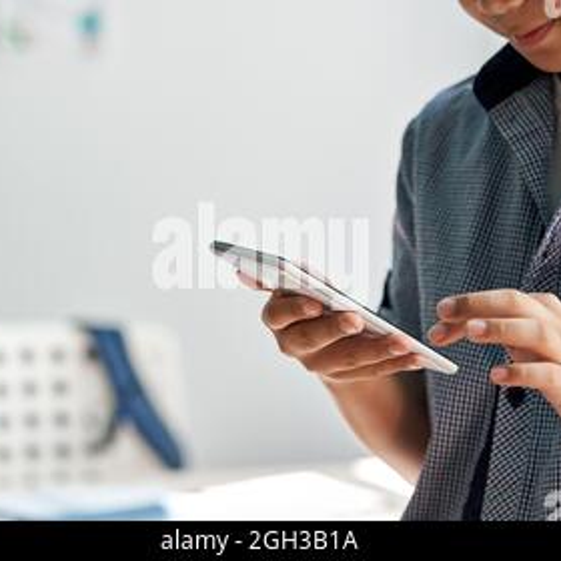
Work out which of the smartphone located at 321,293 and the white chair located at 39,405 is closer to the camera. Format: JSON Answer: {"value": "smartphone"}
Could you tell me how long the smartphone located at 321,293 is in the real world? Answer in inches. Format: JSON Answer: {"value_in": 6.5}
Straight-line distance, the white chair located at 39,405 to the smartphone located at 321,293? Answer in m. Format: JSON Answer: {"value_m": 1.455}
